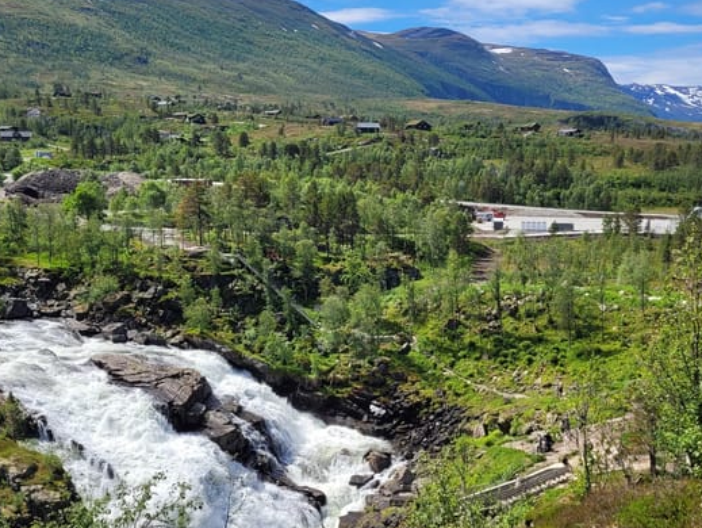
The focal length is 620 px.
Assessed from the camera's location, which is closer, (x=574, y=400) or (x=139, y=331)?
(x=574, y=400)

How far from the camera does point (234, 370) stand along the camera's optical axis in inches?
2979

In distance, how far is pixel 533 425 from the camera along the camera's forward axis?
60.0 m

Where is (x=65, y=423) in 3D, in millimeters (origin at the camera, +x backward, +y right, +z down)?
(-56539, -24166, 13862)

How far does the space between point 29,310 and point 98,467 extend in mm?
38355

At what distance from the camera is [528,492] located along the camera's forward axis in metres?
45.0

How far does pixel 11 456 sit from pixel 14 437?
3.75 m

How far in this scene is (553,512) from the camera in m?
30.1

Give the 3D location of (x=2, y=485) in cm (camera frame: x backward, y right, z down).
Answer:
(-4682, -2430, 1578)

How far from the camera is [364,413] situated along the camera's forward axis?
72.8 m

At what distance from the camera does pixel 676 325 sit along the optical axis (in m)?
21.7

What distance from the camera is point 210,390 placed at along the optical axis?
65523mm

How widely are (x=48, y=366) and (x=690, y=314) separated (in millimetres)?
61407

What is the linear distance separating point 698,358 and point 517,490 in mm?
29817

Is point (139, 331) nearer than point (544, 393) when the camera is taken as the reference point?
No

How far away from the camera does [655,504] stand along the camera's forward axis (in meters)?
19.5

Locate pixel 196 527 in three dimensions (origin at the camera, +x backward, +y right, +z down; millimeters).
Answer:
(-50644, -12049, 21098)

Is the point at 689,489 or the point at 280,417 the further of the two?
the point at 280,417

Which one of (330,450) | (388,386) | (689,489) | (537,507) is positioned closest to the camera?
(689,489)

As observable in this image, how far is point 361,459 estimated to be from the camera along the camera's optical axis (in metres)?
63.1

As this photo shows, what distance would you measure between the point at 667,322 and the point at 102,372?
57350 millimetres

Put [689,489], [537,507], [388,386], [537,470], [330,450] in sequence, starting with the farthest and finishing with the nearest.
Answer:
[388,386]
[330,450]
[537,470]
[537,507]
[689,489]

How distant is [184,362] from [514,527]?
167ft
